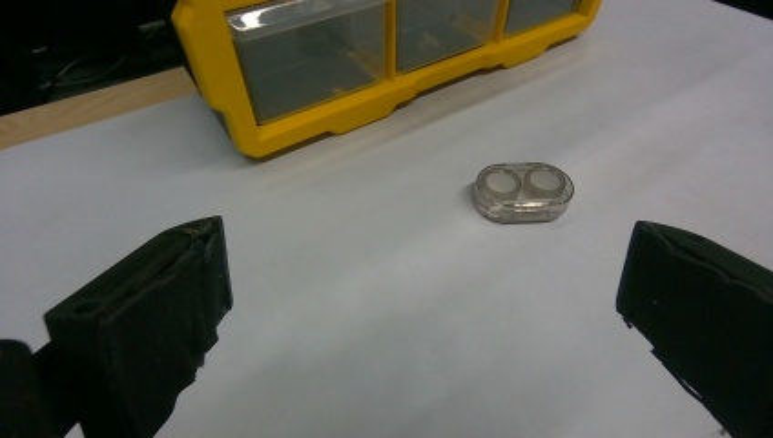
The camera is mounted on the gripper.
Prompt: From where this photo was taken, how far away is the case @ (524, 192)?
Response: 26.0 centimeters.

